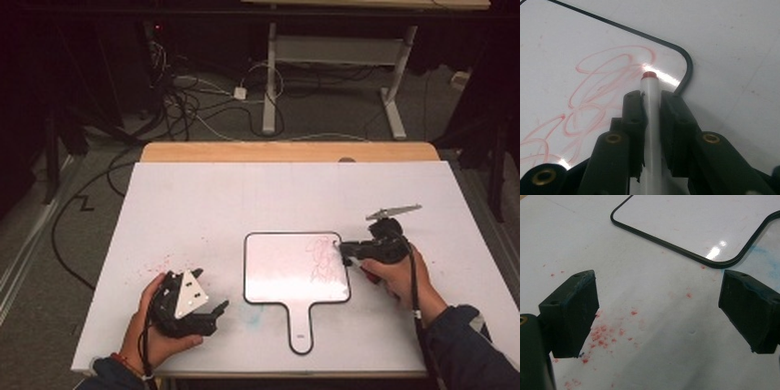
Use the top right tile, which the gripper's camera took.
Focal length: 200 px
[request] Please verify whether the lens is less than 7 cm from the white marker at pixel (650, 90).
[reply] no
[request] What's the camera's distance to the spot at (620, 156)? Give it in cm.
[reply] 6 cm
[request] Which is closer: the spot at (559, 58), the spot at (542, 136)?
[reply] the spot at (542, 136)
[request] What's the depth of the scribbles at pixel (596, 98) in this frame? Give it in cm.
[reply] 13 cm
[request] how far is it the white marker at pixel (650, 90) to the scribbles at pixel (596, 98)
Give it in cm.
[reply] 5 cm
